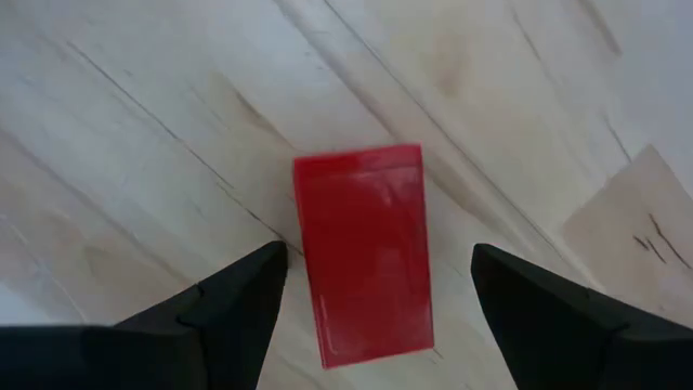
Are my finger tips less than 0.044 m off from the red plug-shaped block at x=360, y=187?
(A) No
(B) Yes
(B) Yes
